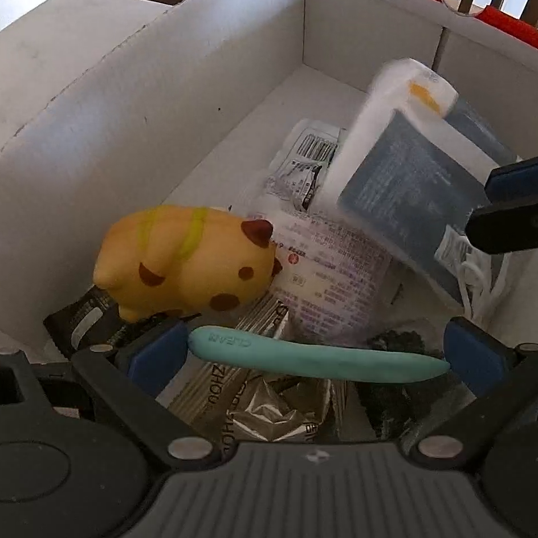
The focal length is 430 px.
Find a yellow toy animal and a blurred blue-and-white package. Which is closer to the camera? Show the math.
Yellow toy animal: pixel (190, 263), depth ≈ 15.8 cm
Blurred blue-and-white package: pixel (412, 183), depth ≈ 18.5 cm
Depths: 15.8 < 18.5
Closer: yellow toy animal
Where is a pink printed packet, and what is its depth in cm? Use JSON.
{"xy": [332, 274], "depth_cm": 18.9}
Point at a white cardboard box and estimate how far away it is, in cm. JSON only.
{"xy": [150, 114], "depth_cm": 20.2}
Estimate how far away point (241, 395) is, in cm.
16.2
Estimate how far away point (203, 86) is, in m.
0.23
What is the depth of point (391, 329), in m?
0.20
